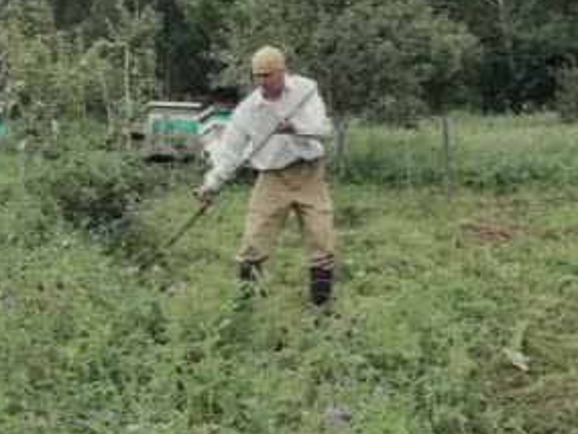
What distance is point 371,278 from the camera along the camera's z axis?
654cm

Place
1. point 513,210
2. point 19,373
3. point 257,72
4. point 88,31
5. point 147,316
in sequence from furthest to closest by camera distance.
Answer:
point 88,31 > point 513,210 > point 257,72 > point 147,316 > point 19,373

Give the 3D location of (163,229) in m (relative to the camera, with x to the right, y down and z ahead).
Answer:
(-1.12, 0.11, 8.01)

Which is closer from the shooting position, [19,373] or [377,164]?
[19,373]

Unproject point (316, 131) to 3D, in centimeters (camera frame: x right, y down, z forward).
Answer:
(17, -54, 574)

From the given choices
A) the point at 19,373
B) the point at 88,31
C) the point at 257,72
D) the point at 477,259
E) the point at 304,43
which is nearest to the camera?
the point at 19,373

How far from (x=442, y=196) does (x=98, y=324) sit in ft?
24.1

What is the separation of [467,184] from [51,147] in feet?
19.2

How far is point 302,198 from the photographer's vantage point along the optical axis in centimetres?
582

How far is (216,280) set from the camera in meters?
5.80

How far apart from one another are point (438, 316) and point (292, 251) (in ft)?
9.65

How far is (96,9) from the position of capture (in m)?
29.5

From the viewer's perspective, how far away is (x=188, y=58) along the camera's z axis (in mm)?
32303

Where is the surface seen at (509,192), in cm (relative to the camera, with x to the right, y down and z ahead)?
(270, -31, 1149)

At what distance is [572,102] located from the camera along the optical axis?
2202 cm

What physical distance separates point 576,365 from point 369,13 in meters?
7.91

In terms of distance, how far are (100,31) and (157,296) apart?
26118mm

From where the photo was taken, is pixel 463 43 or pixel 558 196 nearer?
pixel 558 196

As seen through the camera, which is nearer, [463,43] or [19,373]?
[19,373]

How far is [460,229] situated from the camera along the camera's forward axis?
875cm

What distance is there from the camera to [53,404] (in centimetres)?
369

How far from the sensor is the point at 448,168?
12.2 metres

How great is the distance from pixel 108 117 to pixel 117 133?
220cm
